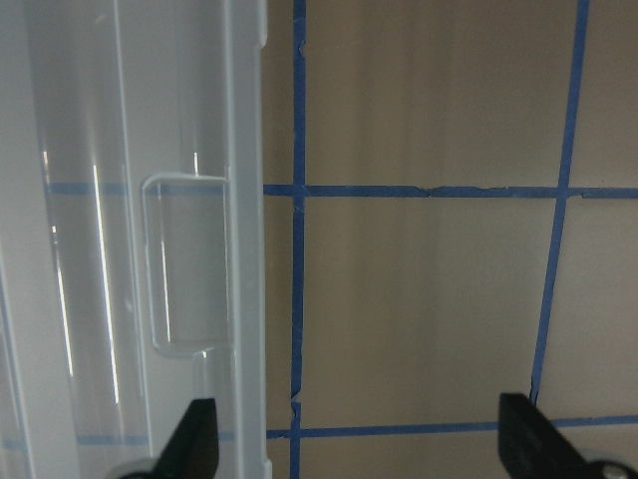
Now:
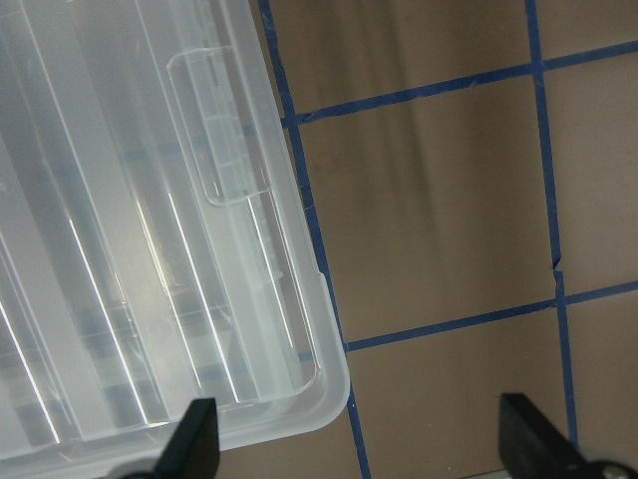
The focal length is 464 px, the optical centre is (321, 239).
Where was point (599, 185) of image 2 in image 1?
[351, 323]
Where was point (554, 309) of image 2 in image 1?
[289, 439]
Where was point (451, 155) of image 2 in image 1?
[192, 262]
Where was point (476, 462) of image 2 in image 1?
out of view
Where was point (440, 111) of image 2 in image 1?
[184, 214]
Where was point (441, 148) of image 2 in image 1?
[181, 252]
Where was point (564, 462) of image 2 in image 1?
on the gripper
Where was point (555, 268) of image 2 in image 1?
[294, 399]
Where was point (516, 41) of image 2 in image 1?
[279, 159]
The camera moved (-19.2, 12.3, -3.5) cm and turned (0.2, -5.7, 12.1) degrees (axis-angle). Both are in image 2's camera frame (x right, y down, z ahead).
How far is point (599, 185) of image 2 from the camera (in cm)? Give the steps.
Same point in image 1: (351, 323)
Lens distortion: small
Corrected for the turn = (351, 323) rotated by (-0.2, 5.7, -12.1) degrees = (415, 313)
Disparity in x = 415 − 599 = -184 px
Pixels from centre = 415 − 321 = 94 px
Depth = (focal length × move right − pixels from centre × move ahead) / disparity = (464 × (-19.2) − 94 × (-3.5)) / (-184) = (-8908.8 − (-329)) / (-184) = -8579.8 / (-184) = 46.6 cm
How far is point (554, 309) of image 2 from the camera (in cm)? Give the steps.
Same point in image 1: (289, 439)
Lens distortion: small
Corrected for the turn = (289, 439) rotated by (-0.2, 5.7, -12.1) degrees = (378, 439)
Disparity in x = 378 − 554 = -176 px
Pixels from centre = 378 − 321 = 57 px
Depth = (focal length × move right − pixels from centre × move ahead) / disparity = (464 × (-19.2) − 57 × (-3.5)) / (-176) = (-8908.8 − (-199.5)) / (-176) = -8709.3 / (-176) = 49.5 cm
